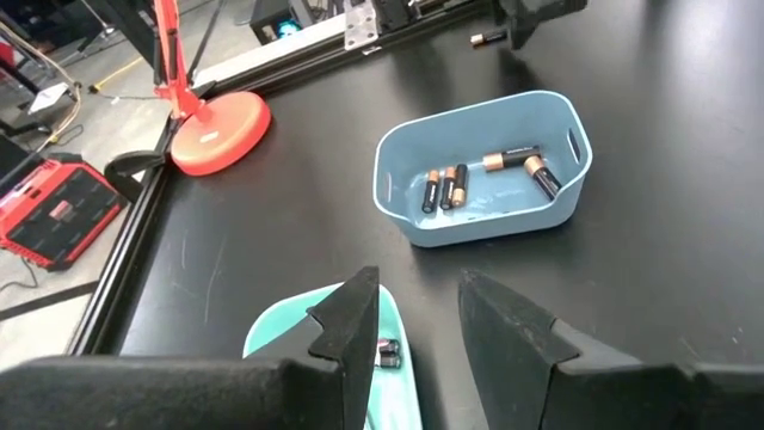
### In which lateral direction, left or right, does the blue tray at pixel (484, 179) sit relative to the gripper?
right

### By how much should the gripper move forward to bring its tips level with the blue tray at pixel (484, 179) (cm)?
23.6 cm

